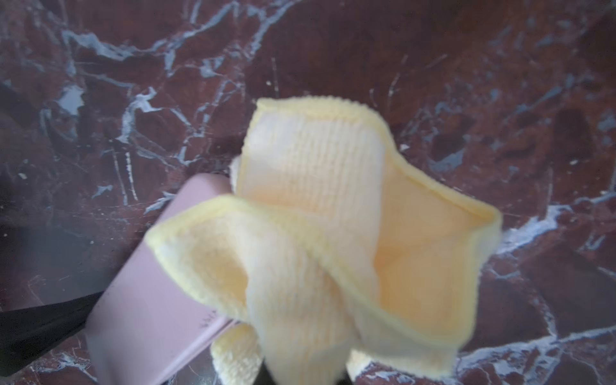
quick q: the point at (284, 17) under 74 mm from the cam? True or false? false
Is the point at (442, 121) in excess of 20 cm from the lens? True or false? false
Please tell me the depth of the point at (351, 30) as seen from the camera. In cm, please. 10.9 cm
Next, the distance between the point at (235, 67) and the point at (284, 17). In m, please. 0.035 m
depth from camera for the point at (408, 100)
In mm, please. 114 mm
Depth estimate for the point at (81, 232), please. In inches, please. 6.8 in
